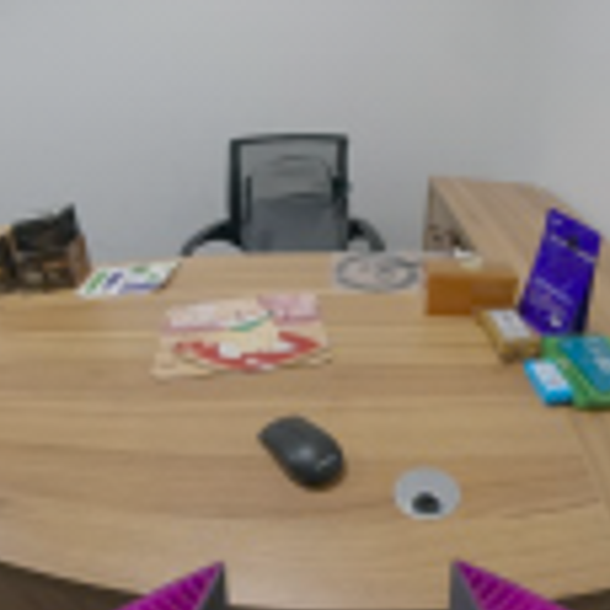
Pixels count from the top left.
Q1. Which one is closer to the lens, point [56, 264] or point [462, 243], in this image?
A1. point [56, 264]

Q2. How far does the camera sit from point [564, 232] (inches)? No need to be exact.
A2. 26 inches

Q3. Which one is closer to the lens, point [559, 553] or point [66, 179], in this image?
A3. point [559, 553]

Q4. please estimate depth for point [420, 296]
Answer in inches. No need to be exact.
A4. 32 inches

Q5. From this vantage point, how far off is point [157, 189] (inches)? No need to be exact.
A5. 82 inches

